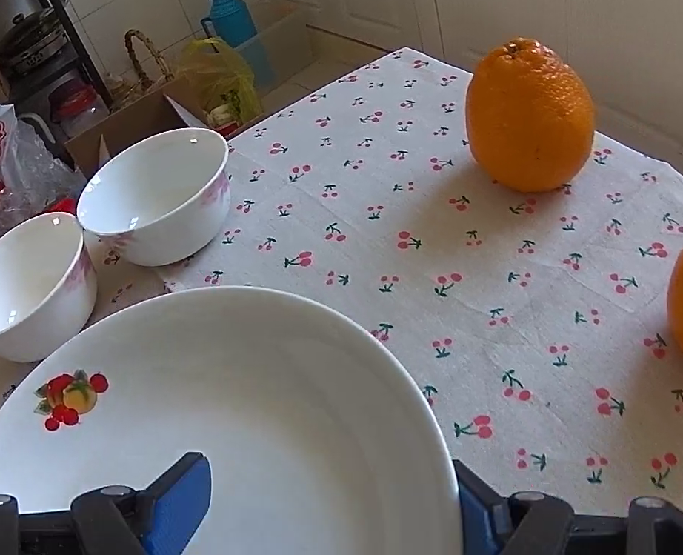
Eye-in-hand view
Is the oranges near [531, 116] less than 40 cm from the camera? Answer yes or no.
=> Yes.
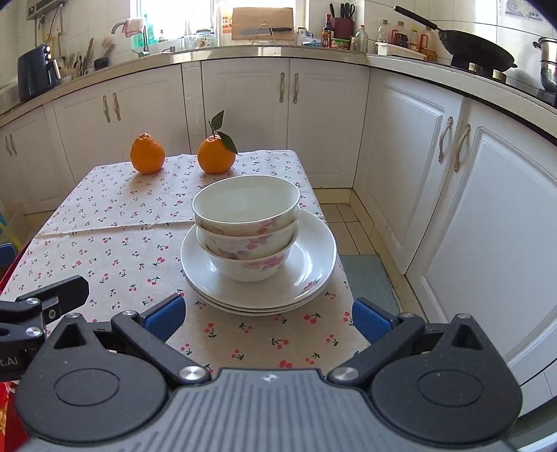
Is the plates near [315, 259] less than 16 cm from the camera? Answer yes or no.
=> No.
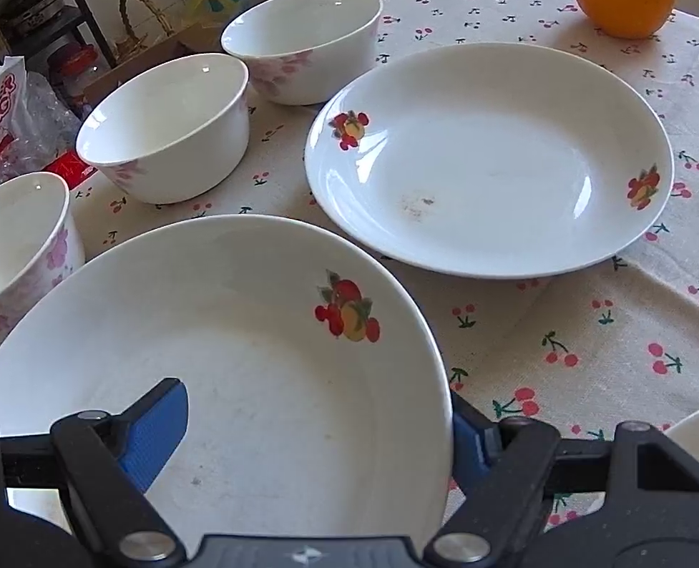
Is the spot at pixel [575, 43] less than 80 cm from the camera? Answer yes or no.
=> Yes.
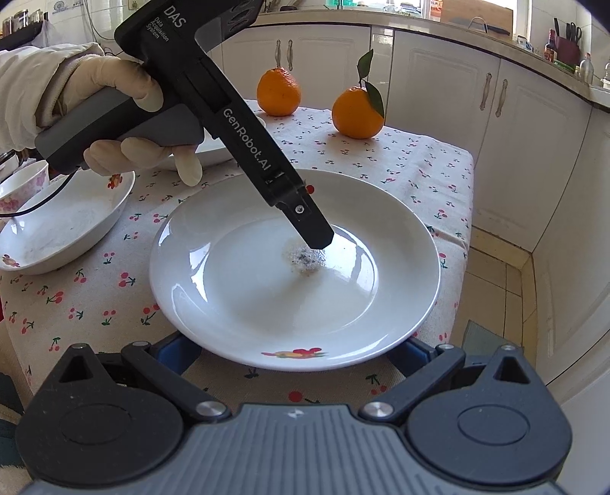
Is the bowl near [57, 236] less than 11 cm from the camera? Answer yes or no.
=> No.
